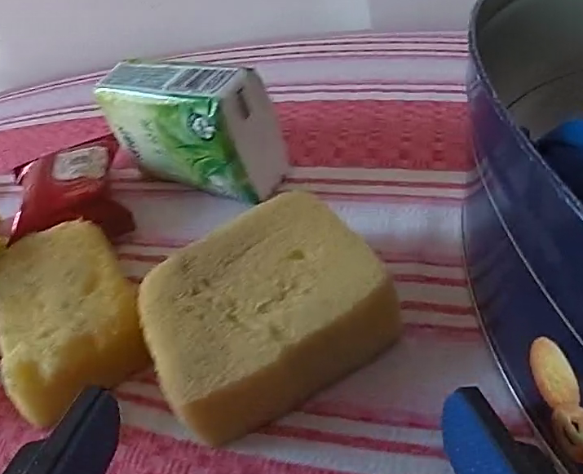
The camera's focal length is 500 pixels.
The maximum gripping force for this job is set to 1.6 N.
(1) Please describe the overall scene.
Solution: Two yellowish, sponge-like blocks rest on a red and white striped cloth, with a small green and white carton and a shiny red packet behind them. A dark blue, open-topped container stands on the right. Two dark gripper tips are visible along the lower edge.
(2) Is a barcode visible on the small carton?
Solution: Yes, a barcode is visible.
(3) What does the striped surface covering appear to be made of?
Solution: The striped covering appears to be made of woven fabric.
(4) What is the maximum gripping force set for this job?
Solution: The maximum gripping force is set to 1.6 N.
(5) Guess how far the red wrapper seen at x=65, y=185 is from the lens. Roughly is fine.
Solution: 19 centimeters
